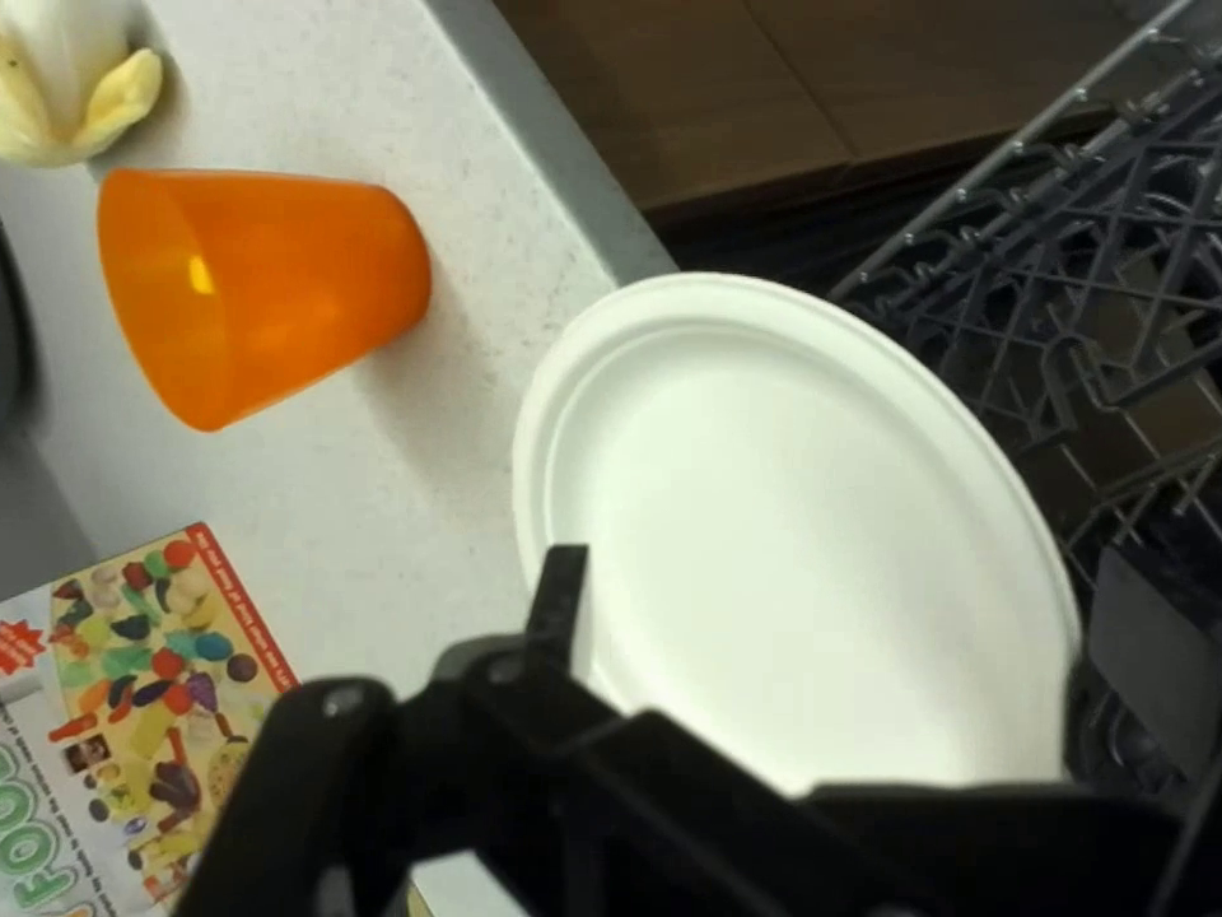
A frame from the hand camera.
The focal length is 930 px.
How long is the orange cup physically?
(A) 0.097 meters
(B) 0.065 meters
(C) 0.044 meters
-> (A)
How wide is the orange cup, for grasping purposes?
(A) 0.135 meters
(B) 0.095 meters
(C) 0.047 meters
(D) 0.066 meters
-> (D)
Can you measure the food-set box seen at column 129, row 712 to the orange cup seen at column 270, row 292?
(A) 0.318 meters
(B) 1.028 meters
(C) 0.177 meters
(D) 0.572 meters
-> (A)
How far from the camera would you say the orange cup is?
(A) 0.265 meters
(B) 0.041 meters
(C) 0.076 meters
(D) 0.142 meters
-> (A)
